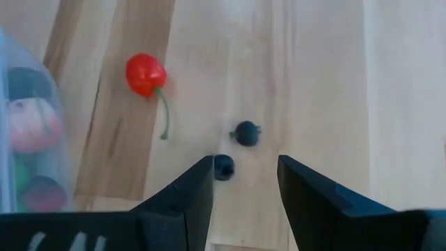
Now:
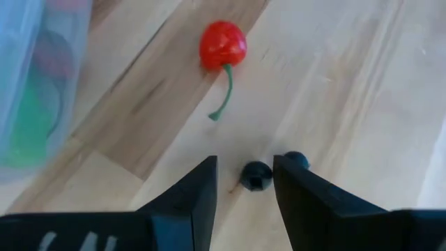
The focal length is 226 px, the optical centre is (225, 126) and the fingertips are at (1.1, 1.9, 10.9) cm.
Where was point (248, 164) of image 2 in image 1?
[215, 158]
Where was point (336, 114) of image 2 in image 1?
[268, 75]
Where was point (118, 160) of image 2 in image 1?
[115, 195]
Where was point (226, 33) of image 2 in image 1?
[142, 65]
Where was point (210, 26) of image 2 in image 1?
[127, 63]
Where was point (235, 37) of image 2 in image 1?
[150, 65]
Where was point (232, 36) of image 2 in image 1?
[148, 65]
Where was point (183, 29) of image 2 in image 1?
[117, 72]
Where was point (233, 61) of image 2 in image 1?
[159, 84]
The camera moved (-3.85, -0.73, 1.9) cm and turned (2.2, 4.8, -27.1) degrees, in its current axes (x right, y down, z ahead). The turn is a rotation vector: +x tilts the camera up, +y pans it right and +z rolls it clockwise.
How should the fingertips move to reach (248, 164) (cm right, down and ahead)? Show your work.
Same point in image 1: (215, 158)
Lens distortion: small
Corrected for the turn = (215, 158) rotated by (-2.2, -4.8, 27.1) degrees = (181, 154)
Shift in x = 181 - 248 = -67 px
Pixels from centre = 181 - 225 = -44 px
Depth = (focal length × move right - pixels from centre × move ahead) / shift = (226 × (-3.85) - (-44) × 1.9) / (-67) = (-870.1 - (-83.6)) / (-67) = -786.5 / (-67) = 11.7 cm
Right of the camera = (x - centre x) × depth / focal length = (248 - 225) × 11.7 / 226 = 1.2 cm
Down from the camera = (y - centre y) × depth / focal length = (164 - 126) × 11.7 / 226 = 2.0 cm
From the fingertips = (right, down, depth) - fingertips = (1.2, 2.0, 11.7) - (1.1, 1.9, 10.9) = (0.1, 0.1, 0.8) cm
Between the fingers? maybe
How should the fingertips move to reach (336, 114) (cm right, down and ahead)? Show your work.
Same point in image 1: (268, 75)
Lens distortion: small
Corrected for the turn = (268, 75) rotated by (-2.2, -4.8, 27.1) degrees = (265, 105)
Shift in x = 265 - 336 = -71 px
Pixels from centre = 265 - 225 = 40 px
Depth = (focal length × move right - pixels from centre × move ahead) / shift = (226 × (-3.85) - 40 × 1.9) / (-71) = (-870.1 - 76) / (-71) = -946.1 / (-71) = 13.3 cm
Right of the camera = (x - centre x) × depth / focal length = (336 - 225) × 13.3 / 226 = 6.5 cm
Down from the camera = (y - centre y) × depth / focal length = (114 - 126) × 13.3 / 226 = -0.7 cm
From the fingertips = (right, down, depth) - fingertips = (6.5, -0.7, 13.3) - (1.1, 1.9, 10.9) = (5.4, -2.6, 2.4) cm
Between the fingers? no
